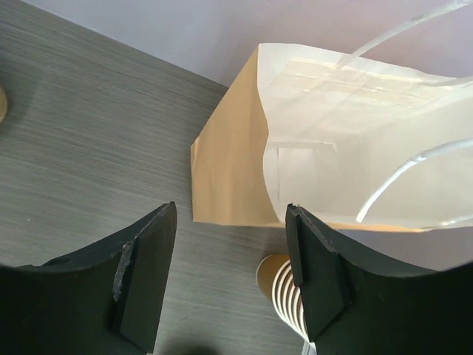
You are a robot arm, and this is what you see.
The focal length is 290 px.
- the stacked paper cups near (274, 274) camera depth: 14.2 in
